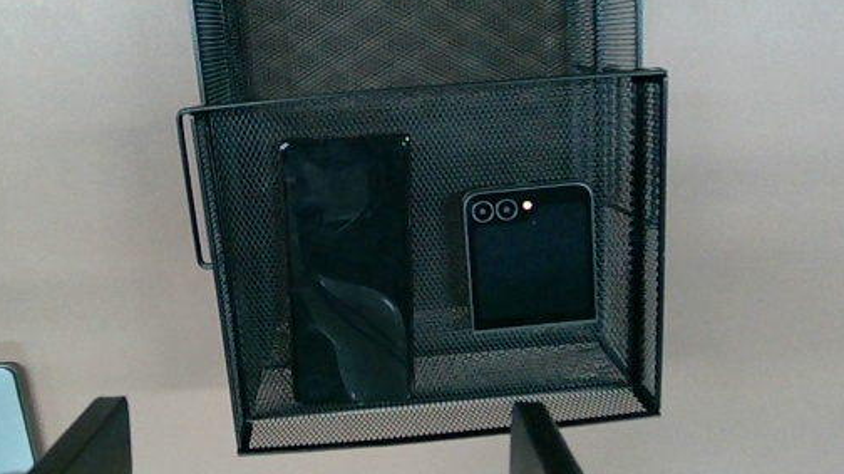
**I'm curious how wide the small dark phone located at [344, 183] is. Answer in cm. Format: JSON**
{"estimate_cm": 6.8}

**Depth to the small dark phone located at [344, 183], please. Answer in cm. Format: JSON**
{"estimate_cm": 35.0}

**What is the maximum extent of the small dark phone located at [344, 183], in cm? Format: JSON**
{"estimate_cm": 15.4}

